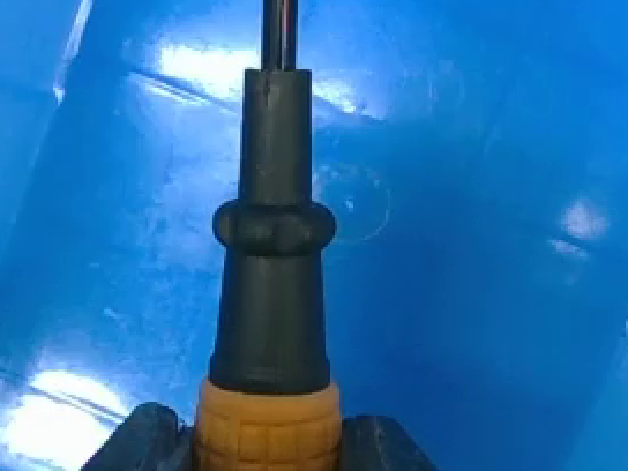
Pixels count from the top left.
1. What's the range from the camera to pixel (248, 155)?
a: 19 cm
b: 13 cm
b
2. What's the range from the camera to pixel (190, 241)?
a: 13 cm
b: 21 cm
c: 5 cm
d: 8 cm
b
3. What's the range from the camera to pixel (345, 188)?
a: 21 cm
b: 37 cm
a
